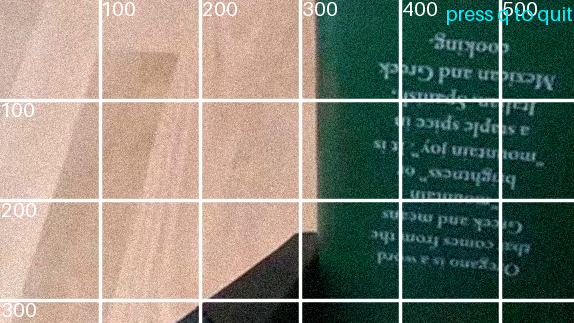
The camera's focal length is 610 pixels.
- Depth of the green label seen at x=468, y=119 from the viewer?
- The green label seen at x=468, y=119 sits about 7.1 cm away.
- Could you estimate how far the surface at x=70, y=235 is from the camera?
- About 32.7 cm.
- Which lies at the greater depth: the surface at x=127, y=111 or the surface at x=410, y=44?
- The surface at x=127, y=111 is further.
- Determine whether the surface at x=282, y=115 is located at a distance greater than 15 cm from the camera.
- Yes
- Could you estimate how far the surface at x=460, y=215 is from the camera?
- 7.6 cm or so.
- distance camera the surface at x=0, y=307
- 32.1 cm, roughly.
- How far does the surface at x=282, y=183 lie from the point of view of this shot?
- It's about 30.9 cm away.
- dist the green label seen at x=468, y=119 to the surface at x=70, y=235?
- About 29.0 cm.
